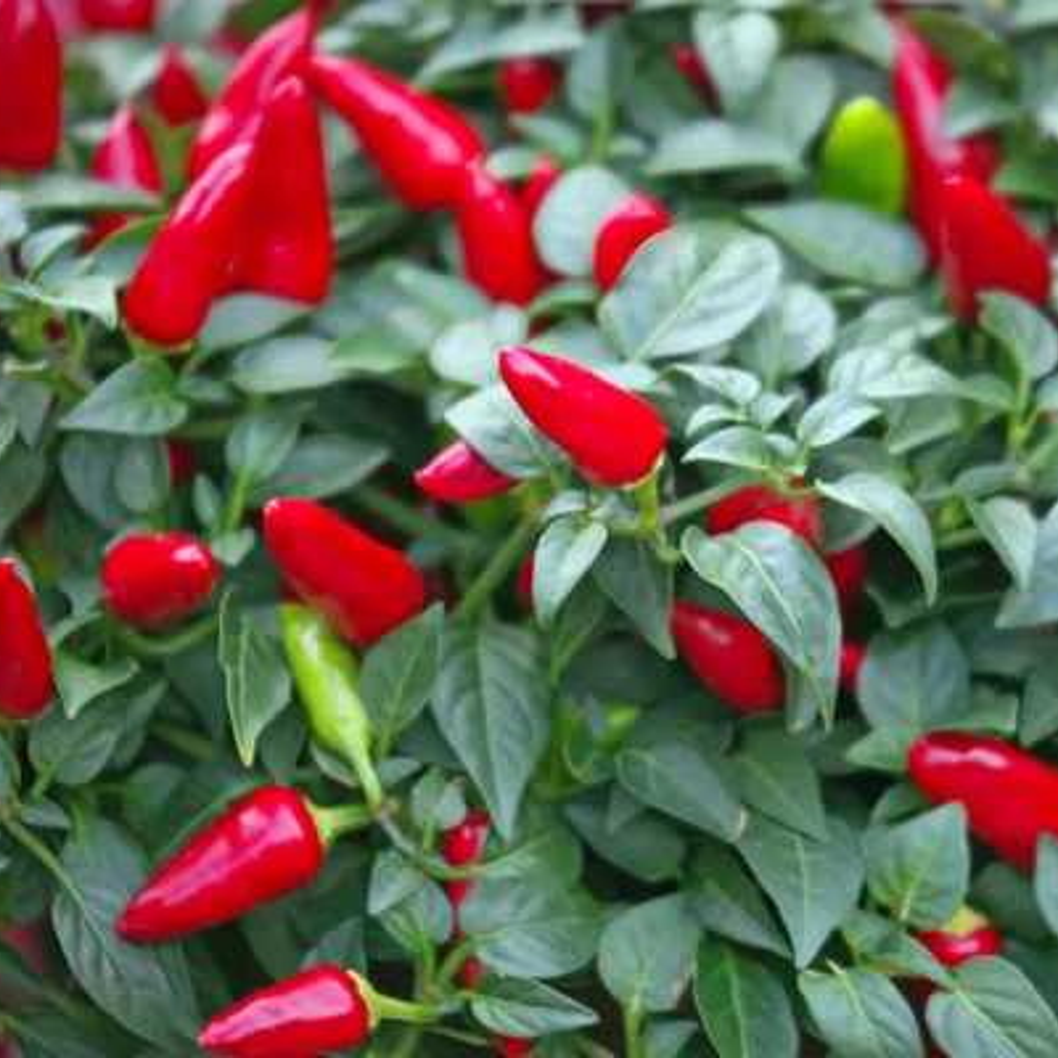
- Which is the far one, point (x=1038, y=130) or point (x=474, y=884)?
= point (x=1038, y=130)
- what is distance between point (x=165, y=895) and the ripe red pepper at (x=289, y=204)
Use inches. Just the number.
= 5.0
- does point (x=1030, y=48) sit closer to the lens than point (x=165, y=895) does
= Nope
